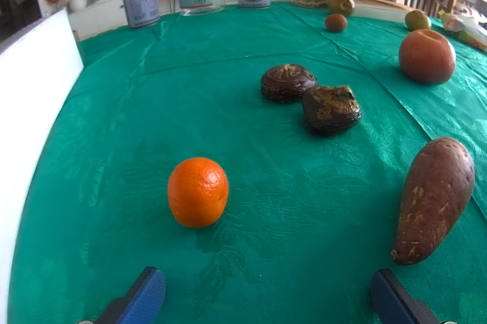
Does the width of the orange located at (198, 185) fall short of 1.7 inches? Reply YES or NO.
YES
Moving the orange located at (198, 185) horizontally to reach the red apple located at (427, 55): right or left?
right
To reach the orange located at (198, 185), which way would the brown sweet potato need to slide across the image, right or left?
left
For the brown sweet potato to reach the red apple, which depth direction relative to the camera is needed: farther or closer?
farther
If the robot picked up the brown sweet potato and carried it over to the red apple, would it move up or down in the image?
up
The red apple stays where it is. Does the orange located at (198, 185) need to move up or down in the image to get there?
up
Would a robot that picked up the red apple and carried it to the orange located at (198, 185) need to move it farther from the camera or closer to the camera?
closer
